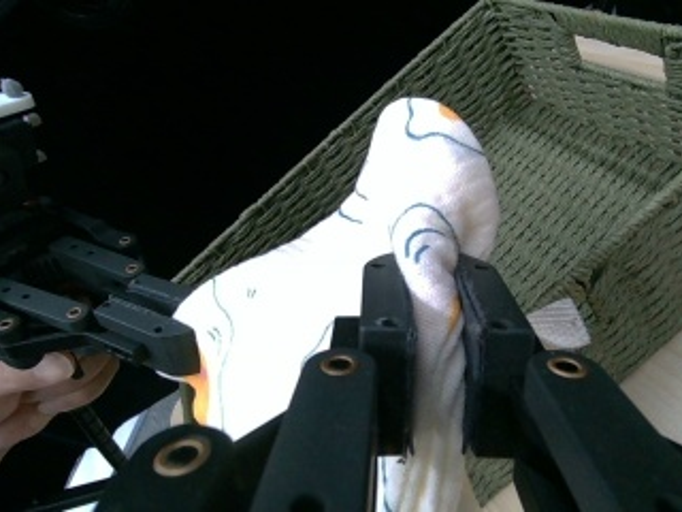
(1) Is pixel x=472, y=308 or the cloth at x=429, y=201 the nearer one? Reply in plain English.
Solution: Pixel x=472, y=308, I think.
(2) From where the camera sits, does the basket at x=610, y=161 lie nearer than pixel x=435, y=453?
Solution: No
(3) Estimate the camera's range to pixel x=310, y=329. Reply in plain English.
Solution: Looks like 12.5 cm.
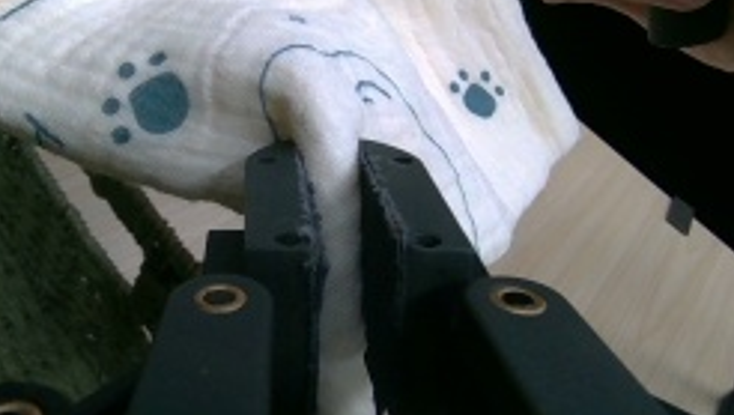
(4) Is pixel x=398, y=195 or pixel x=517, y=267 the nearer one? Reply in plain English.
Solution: Pixel x=398, y=195, I think.
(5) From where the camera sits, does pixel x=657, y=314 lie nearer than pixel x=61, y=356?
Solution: No
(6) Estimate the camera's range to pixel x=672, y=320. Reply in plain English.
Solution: Looks like 51.4 cm.
